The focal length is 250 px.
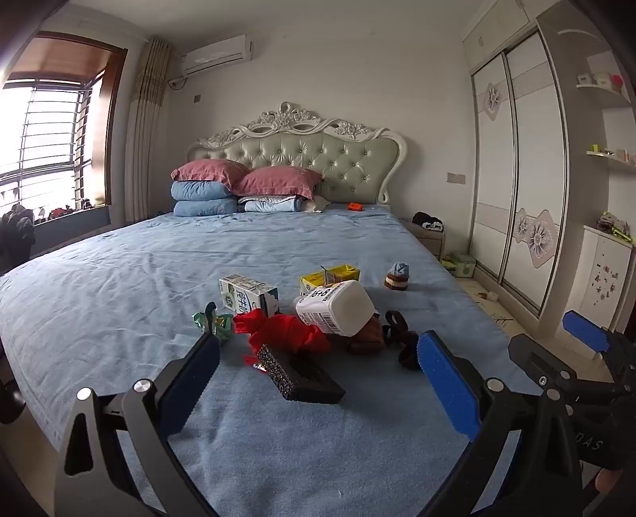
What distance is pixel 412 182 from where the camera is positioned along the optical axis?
204.4 cm

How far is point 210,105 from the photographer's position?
6.540 ft

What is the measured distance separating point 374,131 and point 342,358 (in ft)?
6.950

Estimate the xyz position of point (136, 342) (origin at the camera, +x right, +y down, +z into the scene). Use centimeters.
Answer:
(-27.9, 11.6, 28.3)

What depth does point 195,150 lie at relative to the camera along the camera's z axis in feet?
6.921

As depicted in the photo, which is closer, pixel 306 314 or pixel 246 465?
pixel 246 465

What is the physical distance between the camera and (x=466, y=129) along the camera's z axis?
1777 millimetres

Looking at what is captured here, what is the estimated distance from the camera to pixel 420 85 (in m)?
1.710

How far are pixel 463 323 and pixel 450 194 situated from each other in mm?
2087

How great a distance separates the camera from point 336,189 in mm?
2036

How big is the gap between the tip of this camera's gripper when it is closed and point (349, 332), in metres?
0.133

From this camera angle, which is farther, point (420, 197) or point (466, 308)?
point (420, 197)

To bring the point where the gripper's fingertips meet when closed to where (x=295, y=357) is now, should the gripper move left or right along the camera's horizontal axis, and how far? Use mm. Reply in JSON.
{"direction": "left", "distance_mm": 24}

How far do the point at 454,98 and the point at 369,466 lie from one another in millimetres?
2678

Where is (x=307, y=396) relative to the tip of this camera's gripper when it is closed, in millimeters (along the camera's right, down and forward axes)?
(-9, 74, 54)

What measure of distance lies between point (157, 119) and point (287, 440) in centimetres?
289.5

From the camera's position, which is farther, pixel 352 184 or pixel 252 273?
pixel 352 184

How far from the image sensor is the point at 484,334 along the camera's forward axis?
1.074ft

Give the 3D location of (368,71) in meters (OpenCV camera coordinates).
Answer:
(0.462, -1.833, 1.739)

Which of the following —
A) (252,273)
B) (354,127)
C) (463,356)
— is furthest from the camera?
(354,127)

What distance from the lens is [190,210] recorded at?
1.715 metres

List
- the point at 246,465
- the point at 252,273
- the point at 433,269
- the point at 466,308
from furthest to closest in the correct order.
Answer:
the point at 433,269 → the point at 252,273 → the point at 466,308 → the point at 246,465

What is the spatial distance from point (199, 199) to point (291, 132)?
100.5cm

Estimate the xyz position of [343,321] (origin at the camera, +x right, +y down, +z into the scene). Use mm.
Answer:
(25, 58, 251)

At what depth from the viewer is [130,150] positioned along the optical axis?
159.2 cm

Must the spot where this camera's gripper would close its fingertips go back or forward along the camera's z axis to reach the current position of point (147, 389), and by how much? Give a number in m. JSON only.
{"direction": "back", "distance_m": 0.072}

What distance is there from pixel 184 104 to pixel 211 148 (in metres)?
0.789
